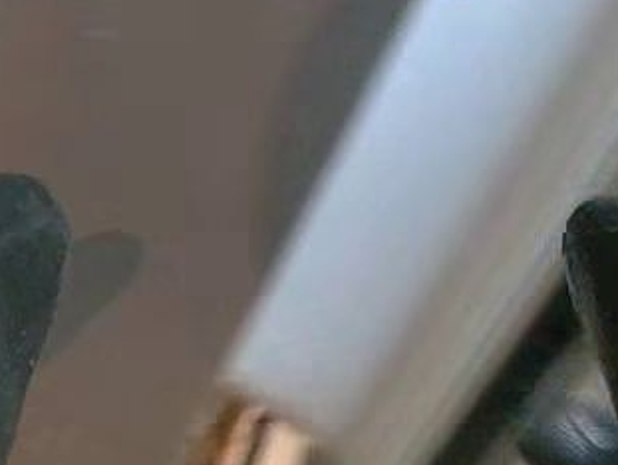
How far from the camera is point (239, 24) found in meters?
0.236

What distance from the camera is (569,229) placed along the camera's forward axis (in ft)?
0.338

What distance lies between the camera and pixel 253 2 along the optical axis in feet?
0.763

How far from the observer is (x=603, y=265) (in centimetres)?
9.5

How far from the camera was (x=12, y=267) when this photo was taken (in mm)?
81

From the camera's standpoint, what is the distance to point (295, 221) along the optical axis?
0.261m

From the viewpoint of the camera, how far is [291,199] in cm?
25.8

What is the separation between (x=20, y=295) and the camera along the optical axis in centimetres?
8.4

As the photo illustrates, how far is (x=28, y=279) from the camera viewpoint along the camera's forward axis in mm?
87
